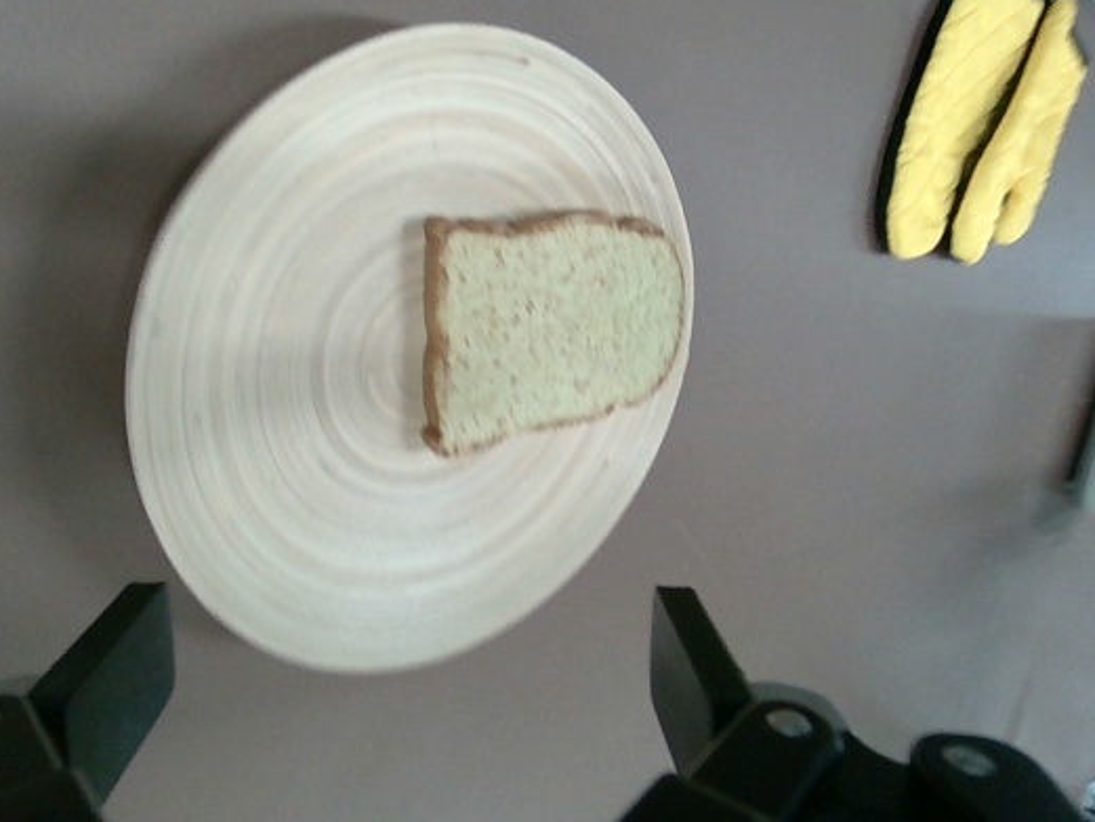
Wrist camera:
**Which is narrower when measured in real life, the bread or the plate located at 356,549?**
bread

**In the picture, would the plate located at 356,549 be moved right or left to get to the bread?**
right

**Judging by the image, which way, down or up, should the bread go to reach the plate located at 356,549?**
down

